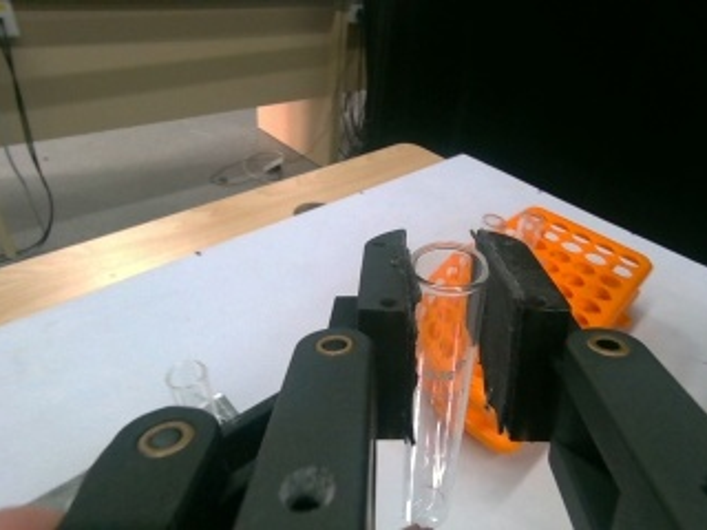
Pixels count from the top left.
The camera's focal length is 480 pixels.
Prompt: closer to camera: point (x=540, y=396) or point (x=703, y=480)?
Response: Point (x=703, y=480), by the look of it.

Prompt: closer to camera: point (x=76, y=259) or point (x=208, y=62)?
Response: Point (x=76, y=259), by the look of it.

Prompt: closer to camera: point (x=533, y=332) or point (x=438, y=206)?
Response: Point (x=533, y=332), by the look of it.

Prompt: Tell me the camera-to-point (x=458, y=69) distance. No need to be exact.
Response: Somewhere near 139 cm.

